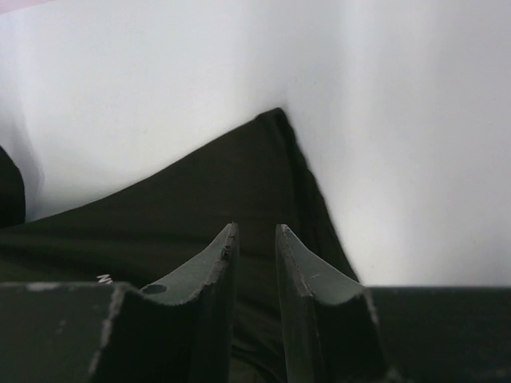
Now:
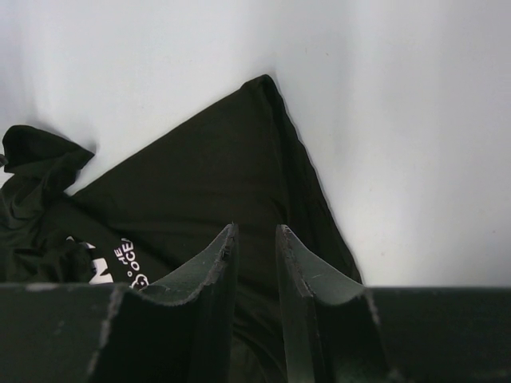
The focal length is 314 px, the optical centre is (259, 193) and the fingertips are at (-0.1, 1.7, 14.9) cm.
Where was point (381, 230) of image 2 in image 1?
[379, 242]
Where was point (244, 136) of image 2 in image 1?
[257, 163]
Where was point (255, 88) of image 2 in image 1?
[268, 119]
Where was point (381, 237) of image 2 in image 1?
[379, 248]
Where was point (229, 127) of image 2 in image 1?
[243, 155]
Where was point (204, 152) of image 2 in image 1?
[217, 178]
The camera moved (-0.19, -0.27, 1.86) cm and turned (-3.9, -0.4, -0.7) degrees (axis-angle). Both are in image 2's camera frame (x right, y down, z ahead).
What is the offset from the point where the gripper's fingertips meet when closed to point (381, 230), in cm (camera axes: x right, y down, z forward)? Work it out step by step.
In image 1: (379, 242)
Lens distortion: small
With the camera's turn undone = (379, 242) rotated by (3.9, 0.4, 0.7) degrees = (380, 222)
Disparity in y = 222 - 230 = -8 px, too small to triangulate
Estimated depth: about 28.2 cm
Right of the camera = (x - centre x) * depth / focal length = (381 - 259) * 28.2 / 314 = 11.0 cm
Down from the camera = (y - centre y) * depth / focal length = (230 - 193) * 28.2 / 314 = 3.3 cm
From the fingertips = (right, down, depth) - fingertips = (11.0, 3.3, 28.2) - (-0.1, 1.7, 14.9) = (11.1, 1.6, 13.3) cm
Between the fingers? no
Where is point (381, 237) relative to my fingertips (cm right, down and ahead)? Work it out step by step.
In image 1: (379, 248)
Lens distortion: small
With the camera's turn undone = (379, 248) rotated by (3.9, 0.4, 0.7) degrees = (380, 228)
Disparity in y = 228 - 237 = -9 px, too small to triangulate
Estimated depth: about 28.2 cm
Right of the camera: about 11.1 cm
Down from the camera: about 4.0 cm
From the fingertips = (right, down, depth) - fingertips = (11.1, 4.0, 28.2) - (-0.1, 1.7, 14.9) = (11.2, 2.3, 13.3) cm
Between the fingers? no
